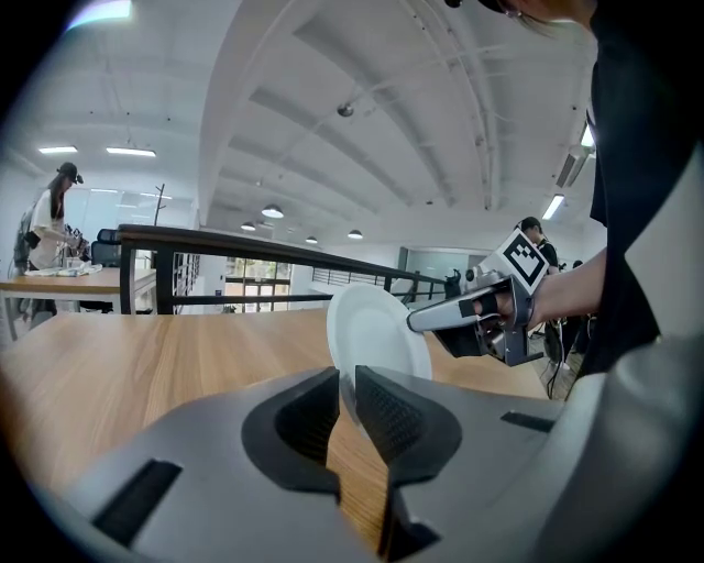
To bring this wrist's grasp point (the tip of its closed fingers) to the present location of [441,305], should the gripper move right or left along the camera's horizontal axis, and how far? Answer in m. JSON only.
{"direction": "right", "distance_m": 0.102}

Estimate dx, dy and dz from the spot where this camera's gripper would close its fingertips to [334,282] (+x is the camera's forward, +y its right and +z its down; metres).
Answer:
(8.307, -0.814, -0.204)

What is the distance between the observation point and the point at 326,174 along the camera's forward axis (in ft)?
15.201

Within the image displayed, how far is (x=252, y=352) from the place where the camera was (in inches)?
11.91

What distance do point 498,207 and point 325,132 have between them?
5.400 m

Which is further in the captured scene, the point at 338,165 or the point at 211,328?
the point at 338,165

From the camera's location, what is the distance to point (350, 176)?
4638mm

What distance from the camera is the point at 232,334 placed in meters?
0.358

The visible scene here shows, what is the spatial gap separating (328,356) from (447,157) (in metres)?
4.669

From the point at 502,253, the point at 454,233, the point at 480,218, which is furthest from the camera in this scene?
the point at 454,233

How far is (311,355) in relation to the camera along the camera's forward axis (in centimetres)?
33.9

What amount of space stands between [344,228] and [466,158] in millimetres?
6008

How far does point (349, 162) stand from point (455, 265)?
5565 millimetres

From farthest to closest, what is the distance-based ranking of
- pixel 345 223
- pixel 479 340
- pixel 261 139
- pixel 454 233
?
pixel 345 223
pixel 454 233
pixel 261 139
pixel 479 340

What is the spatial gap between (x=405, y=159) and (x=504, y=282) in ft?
15.653

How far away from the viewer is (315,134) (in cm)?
285.1

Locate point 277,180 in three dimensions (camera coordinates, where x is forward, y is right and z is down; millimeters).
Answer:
(4656, -2368, -3389)

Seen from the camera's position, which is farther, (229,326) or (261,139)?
(261,139)

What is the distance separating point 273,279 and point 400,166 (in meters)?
7.443

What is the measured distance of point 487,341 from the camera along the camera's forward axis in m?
0.184

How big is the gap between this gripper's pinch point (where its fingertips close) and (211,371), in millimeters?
274

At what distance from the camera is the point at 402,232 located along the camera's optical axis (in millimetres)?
6526

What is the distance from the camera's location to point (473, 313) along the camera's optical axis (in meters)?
0.168

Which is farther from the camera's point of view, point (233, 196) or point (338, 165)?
point (233, 196)

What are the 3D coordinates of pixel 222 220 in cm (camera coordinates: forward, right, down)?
(599.7, -559.9, -283.5)

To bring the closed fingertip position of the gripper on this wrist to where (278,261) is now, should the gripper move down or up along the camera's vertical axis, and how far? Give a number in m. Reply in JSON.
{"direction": "up", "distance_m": 0.162}

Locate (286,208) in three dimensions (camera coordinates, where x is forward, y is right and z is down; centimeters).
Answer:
(662.4, -278.9, -333.9)
